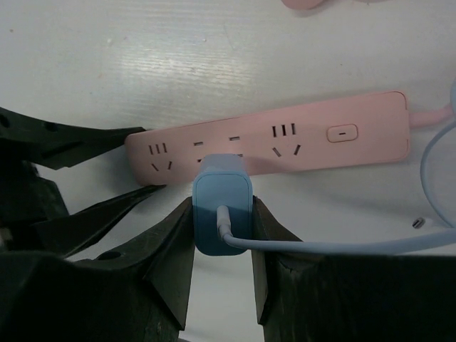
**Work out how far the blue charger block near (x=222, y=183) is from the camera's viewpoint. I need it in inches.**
roughly 5 in

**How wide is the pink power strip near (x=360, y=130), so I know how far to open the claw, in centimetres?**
roughly 4 cm

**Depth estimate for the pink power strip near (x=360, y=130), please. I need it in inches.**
roughly 7 in

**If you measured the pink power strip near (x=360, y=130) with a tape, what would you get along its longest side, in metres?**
roughly 0.20 m

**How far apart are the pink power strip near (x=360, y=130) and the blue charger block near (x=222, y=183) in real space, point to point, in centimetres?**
roughly 11 cm

